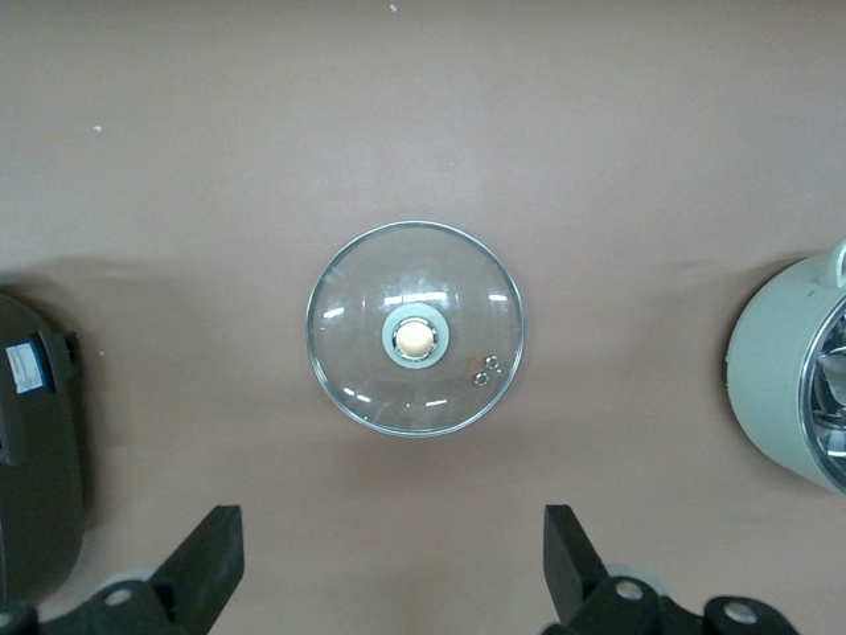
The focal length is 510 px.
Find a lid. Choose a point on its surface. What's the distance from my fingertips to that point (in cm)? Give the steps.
Where the fingertips would meet: pixel (395, 517), depth ~ 16.4 cm
Lid: pixel (415, 324), depth ~ 51.0 cm
Ahead = object depth - fingertip depth = 51.0 - 16.4 = 34.6 cm
Right of the fingertips ~ -0.1 cm
Down from the fingertips ~ -6.1 cm
Total distance = sqrt(ahead**2 + right**2 + down**2) = sqrt(34.6**2 + (-0.1)**2 + (-6.1)**2) = 35.1 cm
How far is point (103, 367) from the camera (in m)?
0.575
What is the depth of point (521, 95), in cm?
54.0
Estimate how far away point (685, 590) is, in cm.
60.2
